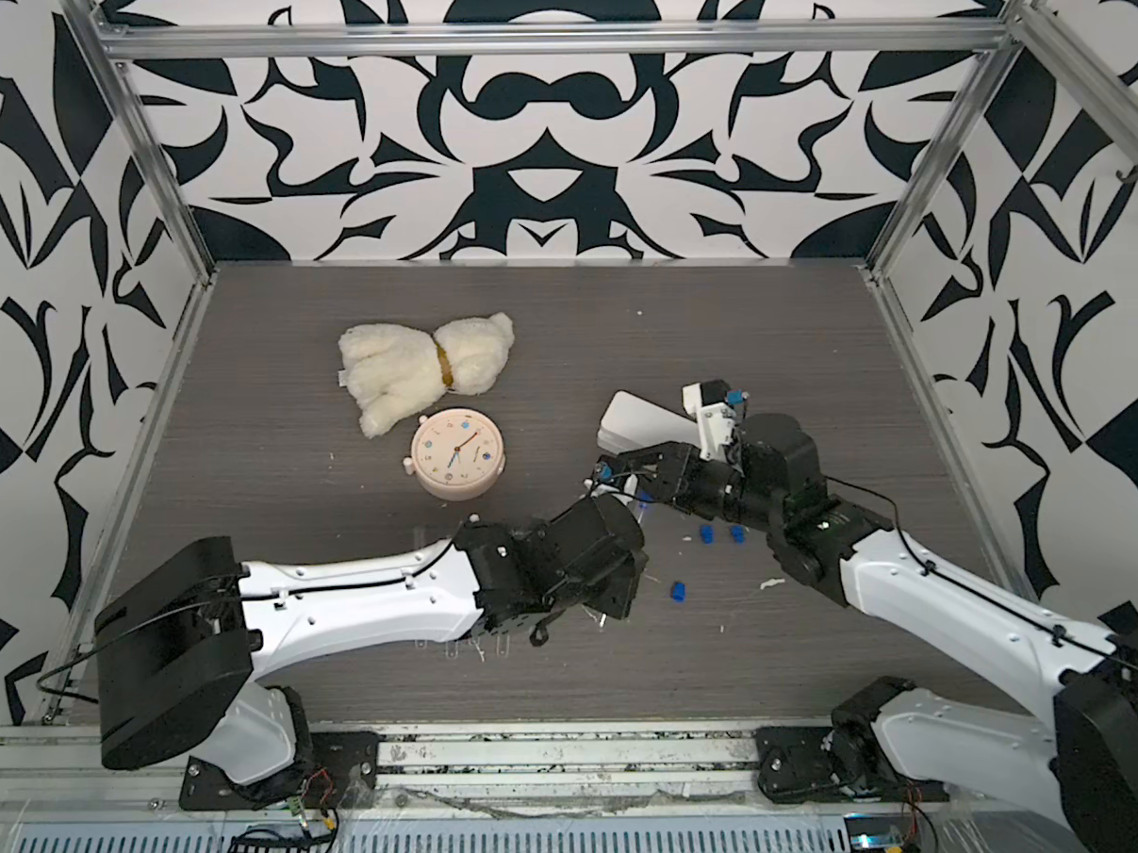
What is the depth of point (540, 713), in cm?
79.6
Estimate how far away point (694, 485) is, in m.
0.738
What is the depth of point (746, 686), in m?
0.815
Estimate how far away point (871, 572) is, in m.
0.576
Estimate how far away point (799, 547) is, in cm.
63.5
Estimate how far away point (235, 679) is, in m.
0.411
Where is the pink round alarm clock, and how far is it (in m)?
(457, 452), 0.967 m
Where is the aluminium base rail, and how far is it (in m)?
(668, 777), 0.756 m
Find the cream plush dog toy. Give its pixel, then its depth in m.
(390, 371), 0.964 m
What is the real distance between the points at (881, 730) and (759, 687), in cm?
19.0
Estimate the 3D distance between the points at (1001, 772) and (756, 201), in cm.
85.8
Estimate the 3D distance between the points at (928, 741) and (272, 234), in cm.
110.9
